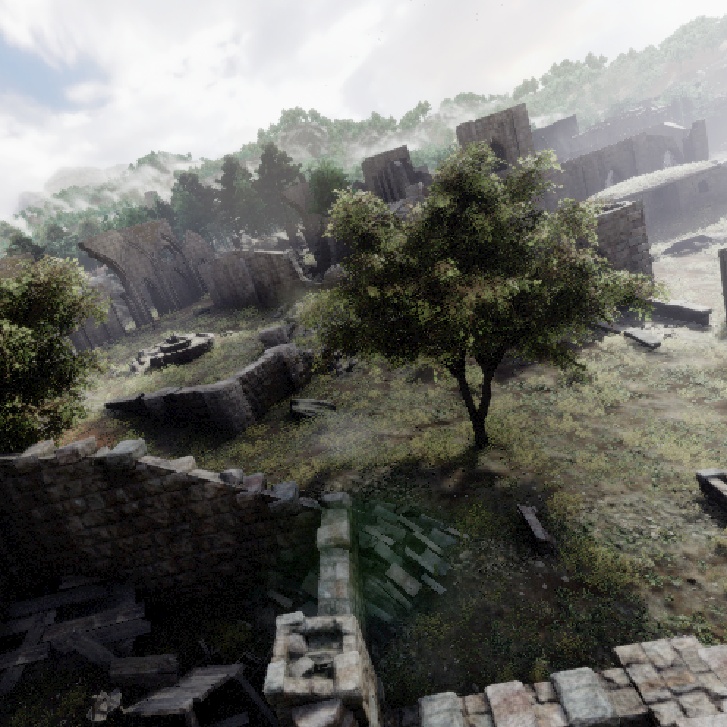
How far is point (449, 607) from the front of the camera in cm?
1134

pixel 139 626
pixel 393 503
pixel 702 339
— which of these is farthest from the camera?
pixel 702 339

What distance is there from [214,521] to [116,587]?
3.50 meters

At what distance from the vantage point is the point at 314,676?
23.8 ft

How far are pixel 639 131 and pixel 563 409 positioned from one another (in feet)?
180

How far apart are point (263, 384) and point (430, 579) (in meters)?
14.2

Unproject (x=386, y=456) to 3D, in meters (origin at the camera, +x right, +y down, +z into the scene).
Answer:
(0.74, 3.46, 17.62)

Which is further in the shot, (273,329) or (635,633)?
(273,329)

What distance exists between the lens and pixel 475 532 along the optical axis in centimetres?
1341

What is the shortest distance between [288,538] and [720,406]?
1503 cm

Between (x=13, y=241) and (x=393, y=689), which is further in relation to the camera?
(x=13, y=241)

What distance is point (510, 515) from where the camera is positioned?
538 inches

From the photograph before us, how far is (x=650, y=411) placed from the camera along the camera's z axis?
57.6 ft

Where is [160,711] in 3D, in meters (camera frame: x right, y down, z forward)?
(-3.98, 6.76, 8.79)

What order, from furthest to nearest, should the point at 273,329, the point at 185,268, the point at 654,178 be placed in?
the point at 185,268, the point at 654,178, the point at 273,329

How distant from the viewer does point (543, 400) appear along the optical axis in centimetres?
1952

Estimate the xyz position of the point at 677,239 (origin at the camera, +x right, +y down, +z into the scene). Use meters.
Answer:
(21.91, -8.75, 35.36)

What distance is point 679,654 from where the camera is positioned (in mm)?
8084

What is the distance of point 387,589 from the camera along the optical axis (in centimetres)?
1142

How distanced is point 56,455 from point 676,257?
36999 millimetres

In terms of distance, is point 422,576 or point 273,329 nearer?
point 422,576

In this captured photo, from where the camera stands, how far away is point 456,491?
14.9m

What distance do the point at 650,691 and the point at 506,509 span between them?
20.7 ft
